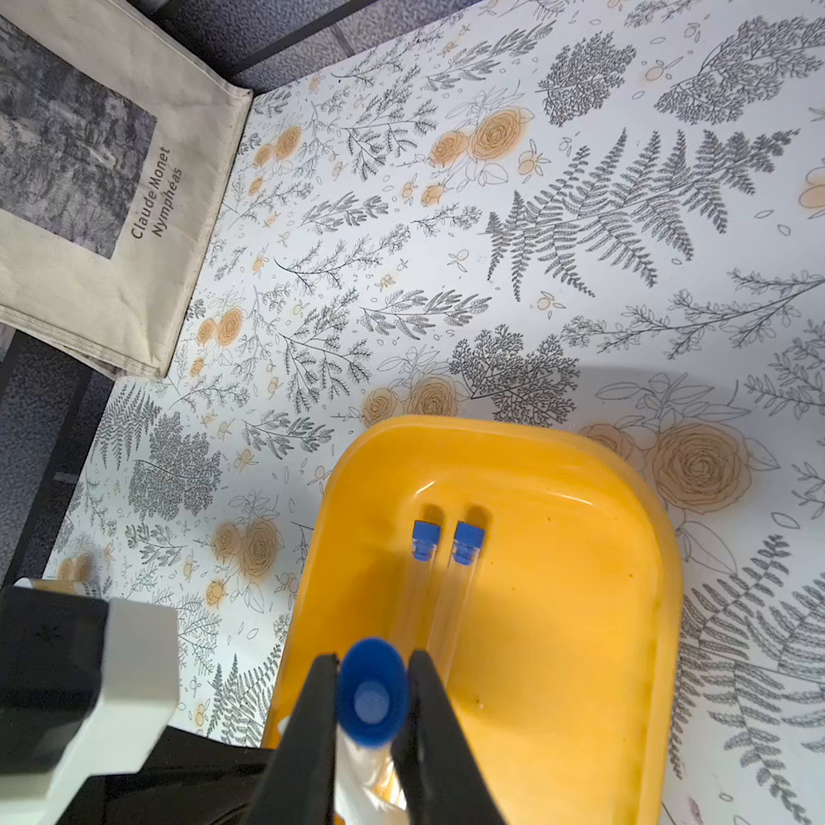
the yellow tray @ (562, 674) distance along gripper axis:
0.082 m
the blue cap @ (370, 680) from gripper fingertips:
0.012 m
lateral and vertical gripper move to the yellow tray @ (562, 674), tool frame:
right: 0.091 m / down: 0.110 m
